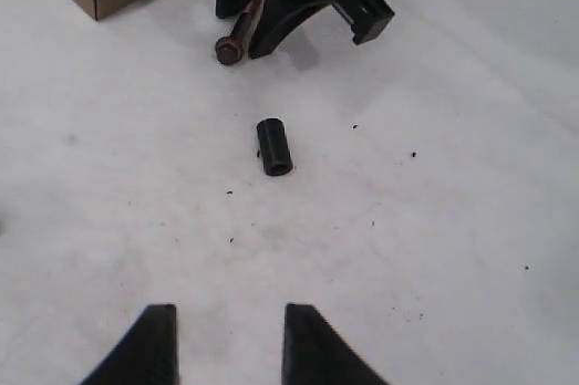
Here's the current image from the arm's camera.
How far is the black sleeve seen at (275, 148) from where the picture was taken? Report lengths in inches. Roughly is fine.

Roughly 13 in from the viewpoint.

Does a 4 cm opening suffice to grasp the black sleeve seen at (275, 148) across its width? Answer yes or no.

yes

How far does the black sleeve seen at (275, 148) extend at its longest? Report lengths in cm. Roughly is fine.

4 cm end to end.

